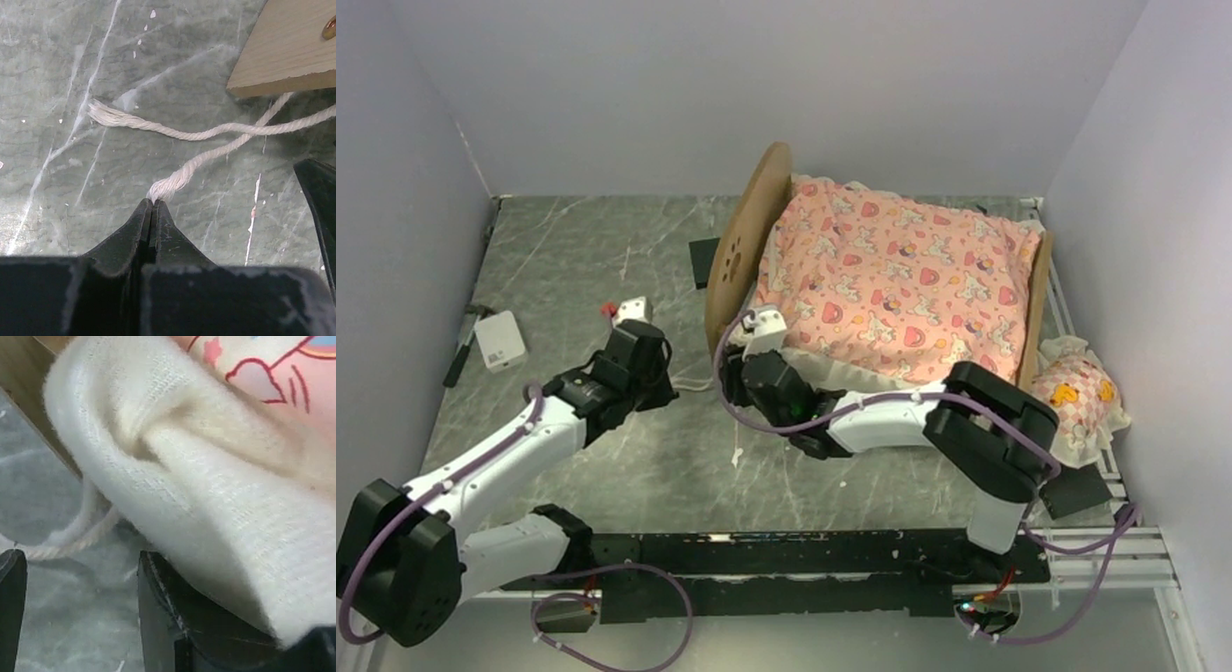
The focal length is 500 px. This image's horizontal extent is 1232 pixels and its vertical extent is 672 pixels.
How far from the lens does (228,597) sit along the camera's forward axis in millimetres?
93

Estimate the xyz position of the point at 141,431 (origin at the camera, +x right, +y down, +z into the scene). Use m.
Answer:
(-0.005, -0.013, 0.087)

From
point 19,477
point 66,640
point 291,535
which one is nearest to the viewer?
point 291,535

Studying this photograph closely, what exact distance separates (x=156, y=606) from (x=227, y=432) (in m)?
0.04

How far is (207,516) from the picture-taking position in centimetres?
8.3

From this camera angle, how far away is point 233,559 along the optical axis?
0.275 ft

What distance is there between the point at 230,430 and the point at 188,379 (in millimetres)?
11

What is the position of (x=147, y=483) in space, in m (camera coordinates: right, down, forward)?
(-0.004, -0.004, 0.087)

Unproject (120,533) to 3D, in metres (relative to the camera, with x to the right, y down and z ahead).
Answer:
(-0.022, 0.013, 0.226)

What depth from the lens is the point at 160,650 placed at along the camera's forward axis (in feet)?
0.30

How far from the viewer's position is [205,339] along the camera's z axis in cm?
9.0

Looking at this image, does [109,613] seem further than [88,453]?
Yes

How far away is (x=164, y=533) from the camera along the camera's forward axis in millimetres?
94

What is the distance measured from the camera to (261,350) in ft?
0.28

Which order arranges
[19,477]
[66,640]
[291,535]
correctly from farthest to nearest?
[19,477] > [66,640] > [291,535]

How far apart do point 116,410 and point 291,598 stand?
0.137 ft

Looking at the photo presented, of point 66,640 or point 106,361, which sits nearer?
point 106,361

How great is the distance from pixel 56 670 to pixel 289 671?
0.19 metres

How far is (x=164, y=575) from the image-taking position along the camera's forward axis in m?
0.12

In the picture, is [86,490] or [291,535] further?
[86,490]

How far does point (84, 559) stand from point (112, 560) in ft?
0.04

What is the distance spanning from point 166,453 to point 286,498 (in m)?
0.02

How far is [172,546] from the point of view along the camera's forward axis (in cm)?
9.6
